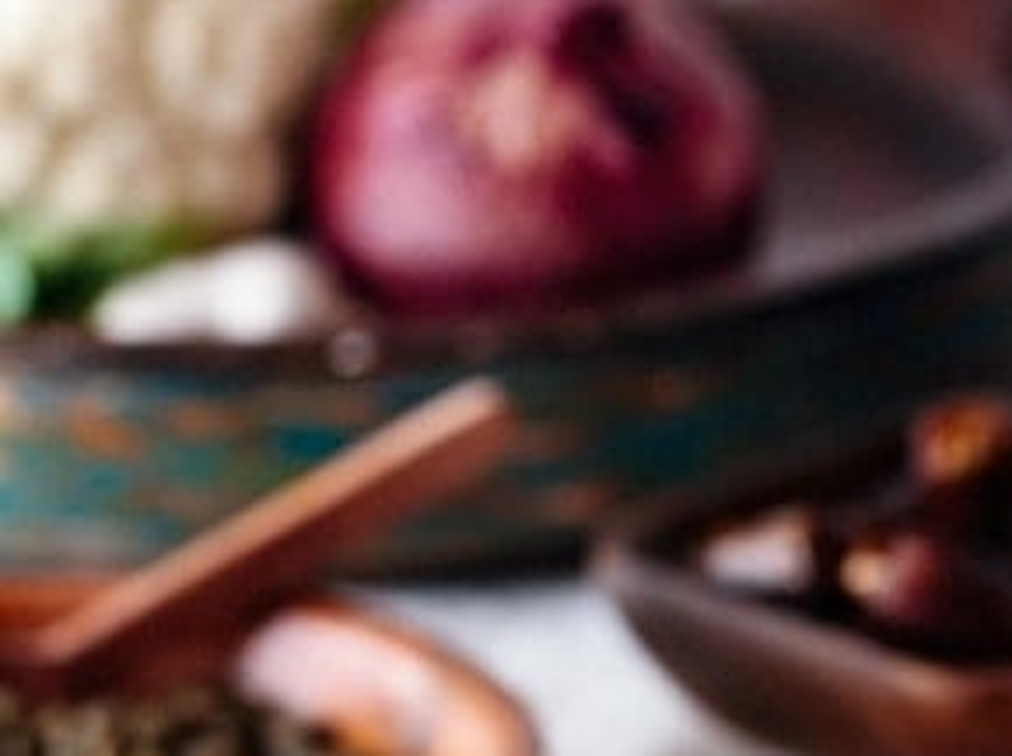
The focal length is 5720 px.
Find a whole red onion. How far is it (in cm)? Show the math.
Location: (534, 134)
Edge pixels: (309, 166), (761, 103)
Apparent size = sqrt((761 - 309)^2 + (166 - 103)^2) = 456 px
Actual size: about 9.5 cm
Distance from the camera = focal length * actual size / apparent size = 5720 * 9.5 / 456 = 119.2 cm
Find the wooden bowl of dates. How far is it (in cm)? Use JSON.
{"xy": [943, 607], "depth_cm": 106.1}
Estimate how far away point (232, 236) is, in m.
1.213
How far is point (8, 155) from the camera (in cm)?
118.2
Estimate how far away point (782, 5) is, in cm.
136.0
